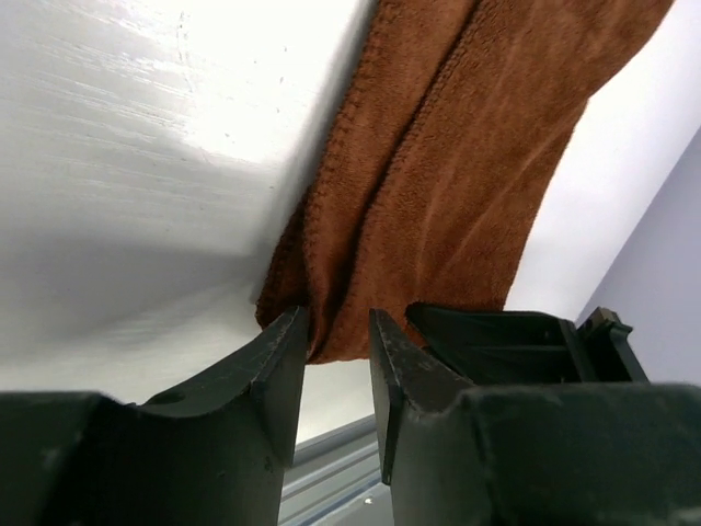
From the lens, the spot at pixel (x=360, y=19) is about 134 millimeters away.
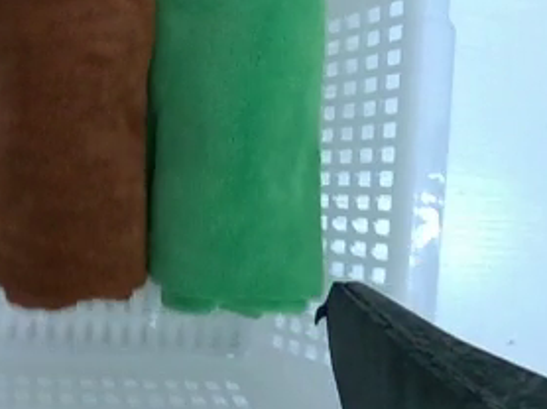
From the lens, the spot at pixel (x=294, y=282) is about 343 millimeters away.
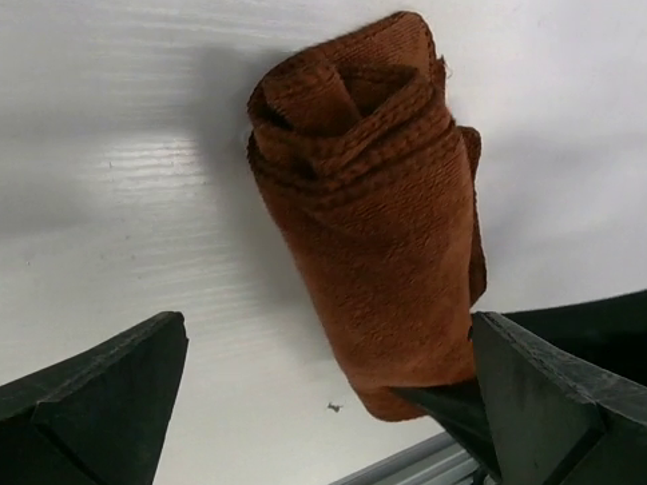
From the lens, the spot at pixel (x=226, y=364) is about 237 millimeters away.
